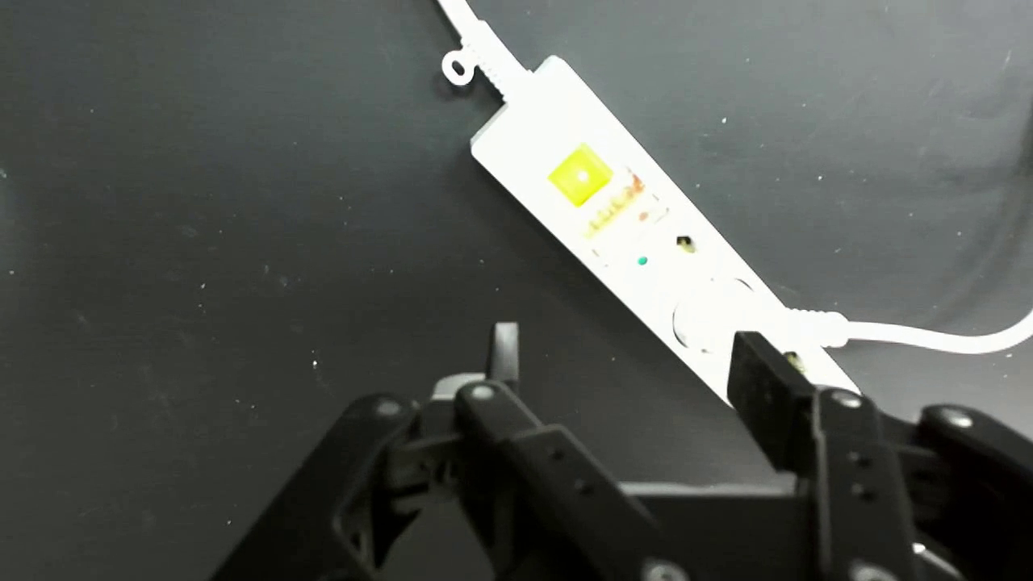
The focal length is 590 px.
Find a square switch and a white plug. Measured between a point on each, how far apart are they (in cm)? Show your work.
Square switch: at (582, 174), depth ≈ 26.4 cm
White plug: at (816, 326), depth ≈ 26.5 cm
Offset across the image ≈ 12.5 cm
Depth offset = 26.5 − 26.4 = 0.1 cm
Distance = √(offset across the image² + depth offset²) = √(12.5² + 0.1²) = 12.5 cm
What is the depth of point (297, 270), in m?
0.286
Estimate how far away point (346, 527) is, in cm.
8.6
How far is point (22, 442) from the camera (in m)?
0.314
